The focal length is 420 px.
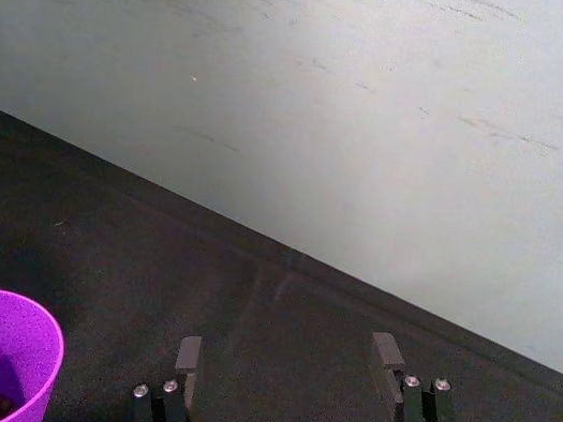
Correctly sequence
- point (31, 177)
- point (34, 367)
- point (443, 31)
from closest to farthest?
point (34, 367) → point (31, 177) → point (443, 31)

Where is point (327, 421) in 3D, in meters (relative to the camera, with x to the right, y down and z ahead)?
(0.030, 0.136, 0.280)

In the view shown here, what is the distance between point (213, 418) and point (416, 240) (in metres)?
0.537

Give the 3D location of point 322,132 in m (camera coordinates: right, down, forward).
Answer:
(0.065, -0.128, 0.682)

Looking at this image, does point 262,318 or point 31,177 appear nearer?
point 262,318

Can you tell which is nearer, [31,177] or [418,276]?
[31,177]

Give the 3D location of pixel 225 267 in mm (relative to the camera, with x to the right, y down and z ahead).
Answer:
(-49, 48, 366)

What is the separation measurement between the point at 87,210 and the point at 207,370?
0.184m

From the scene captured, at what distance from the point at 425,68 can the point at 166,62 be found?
1.365 ft

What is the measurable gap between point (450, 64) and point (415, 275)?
1.149 feet

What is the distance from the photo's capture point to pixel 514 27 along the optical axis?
1.829 feet

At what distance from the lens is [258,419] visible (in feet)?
0.863

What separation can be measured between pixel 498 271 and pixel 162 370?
0.606 m

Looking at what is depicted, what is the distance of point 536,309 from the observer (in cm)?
71.2

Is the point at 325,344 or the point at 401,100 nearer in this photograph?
the point at 325,344

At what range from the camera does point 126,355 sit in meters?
0.269

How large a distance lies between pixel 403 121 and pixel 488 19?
0.170m

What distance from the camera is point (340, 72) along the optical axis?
63.7 cm

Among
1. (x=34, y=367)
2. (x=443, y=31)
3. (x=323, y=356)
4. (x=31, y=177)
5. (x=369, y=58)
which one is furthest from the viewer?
(x=369, y=58)

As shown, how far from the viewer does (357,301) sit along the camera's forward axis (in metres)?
0.389

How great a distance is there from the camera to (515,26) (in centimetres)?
55.7

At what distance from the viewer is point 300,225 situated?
763 mm

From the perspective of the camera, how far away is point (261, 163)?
733mm
